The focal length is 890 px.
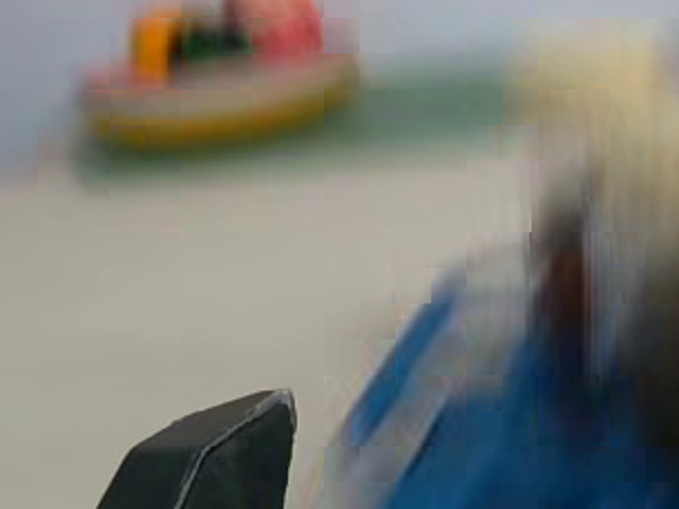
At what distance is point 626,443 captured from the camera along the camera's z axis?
0.20 metres

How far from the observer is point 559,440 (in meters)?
0.20

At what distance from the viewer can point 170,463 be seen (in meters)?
0.08

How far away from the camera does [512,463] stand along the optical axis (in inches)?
7.58

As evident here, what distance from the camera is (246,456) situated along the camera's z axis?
0.09 m

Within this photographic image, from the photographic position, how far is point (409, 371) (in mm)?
236

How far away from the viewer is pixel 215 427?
0.09 m

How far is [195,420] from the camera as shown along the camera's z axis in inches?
3.46

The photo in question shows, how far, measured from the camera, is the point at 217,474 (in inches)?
3.09
